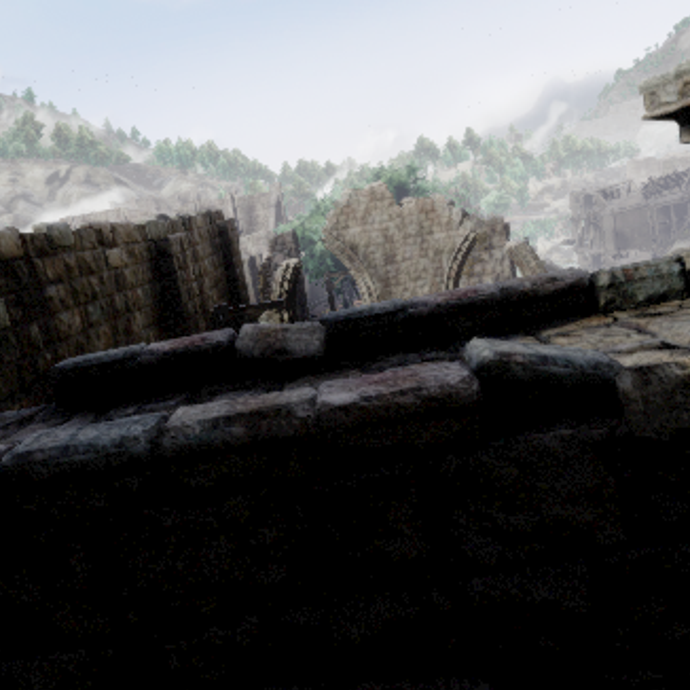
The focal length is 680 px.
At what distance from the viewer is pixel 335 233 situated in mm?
23962

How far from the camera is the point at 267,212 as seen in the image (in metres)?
74.7

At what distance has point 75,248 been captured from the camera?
421 inches

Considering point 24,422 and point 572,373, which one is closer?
point 572,373

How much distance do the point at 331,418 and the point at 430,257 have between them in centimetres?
2206

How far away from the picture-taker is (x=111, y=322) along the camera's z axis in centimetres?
1168

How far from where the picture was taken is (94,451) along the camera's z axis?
2404 mm

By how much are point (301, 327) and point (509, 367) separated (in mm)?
1884

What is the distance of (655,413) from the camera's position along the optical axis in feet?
7.85

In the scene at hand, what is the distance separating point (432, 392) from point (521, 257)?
22347mm

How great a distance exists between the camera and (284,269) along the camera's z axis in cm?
2416

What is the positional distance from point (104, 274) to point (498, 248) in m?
25.5

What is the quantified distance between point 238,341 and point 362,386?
184 centimetres

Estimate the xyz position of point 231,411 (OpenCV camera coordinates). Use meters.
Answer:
(-0.40, 0.23, 2.46)

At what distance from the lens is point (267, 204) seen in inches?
2933

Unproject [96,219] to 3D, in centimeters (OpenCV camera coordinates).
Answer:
(-2413, -1246, 6599)

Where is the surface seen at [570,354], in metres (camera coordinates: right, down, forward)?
(0.87, 0.03, 2.58)

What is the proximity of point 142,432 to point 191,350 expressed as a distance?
1.78 metres

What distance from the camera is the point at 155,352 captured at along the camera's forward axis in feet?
13.7
